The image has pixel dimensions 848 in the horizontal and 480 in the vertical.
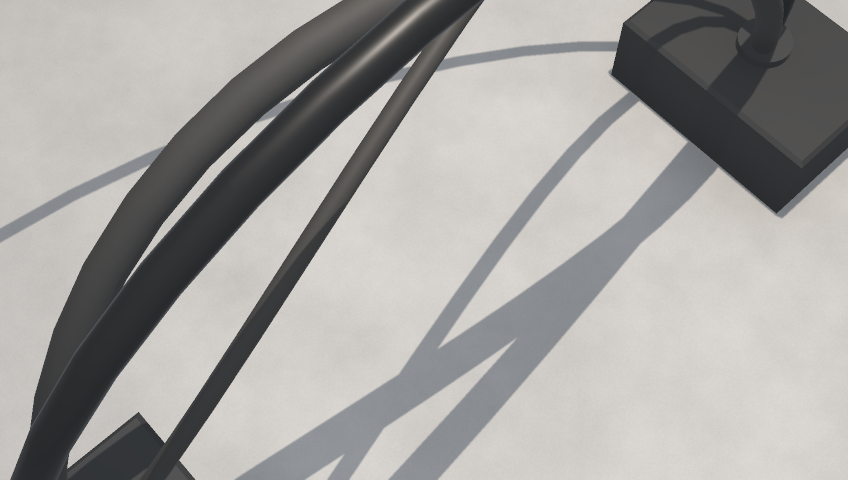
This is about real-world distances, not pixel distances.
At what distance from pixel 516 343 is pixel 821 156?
16.6 centimetres

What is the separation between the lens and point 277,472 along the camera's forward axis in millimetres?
518

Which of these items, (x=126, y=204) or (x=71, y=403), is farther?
(x=126, y=204)

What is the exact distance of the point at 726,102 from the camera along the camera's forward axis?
54.7 cm

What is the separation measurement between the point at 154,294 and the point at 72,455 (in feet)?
1.023

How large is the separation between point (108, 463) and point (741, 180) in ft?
1.084

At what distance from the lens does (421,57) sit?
296mm

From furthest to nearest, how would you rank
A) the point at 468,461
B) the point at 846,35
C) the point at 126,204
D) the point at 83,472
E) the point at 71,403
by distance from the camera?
the point at 846,35
the point at 468,461
the point at 83,472
the point at 126,204
the point at 71,403

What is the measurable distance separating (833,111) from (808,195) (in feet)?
0.167

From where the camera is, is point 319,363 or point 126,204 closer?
point 126,204

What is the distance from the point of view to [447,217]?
57.4cm

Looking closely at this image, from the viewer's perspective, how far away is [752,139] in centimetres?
54.8

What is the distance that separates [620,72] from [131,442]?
1.038 ft

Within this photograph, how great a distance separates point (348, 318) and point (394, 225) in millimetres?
53

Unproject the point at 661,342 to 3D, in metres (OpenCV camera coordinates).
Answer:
(0.109, 0.047, 0.544)

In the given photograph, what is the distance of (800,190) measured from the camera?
57.4 cm

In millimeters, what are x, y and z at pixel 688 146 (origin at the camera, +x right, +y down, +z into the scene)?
(132, -47, 591)

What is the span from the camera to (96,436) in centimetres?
52.6

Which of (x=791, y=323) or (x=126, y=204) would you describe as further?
(x=791, y=323)

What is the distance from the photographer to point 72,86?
24.01 inches

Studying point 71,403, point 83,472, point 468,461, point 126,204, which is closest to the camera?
point 71,403

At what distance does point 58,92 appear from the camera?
60.8 centimetres

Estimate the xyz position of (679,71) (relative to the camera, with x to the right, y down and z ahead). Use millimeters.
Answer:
(121, -80, 558)
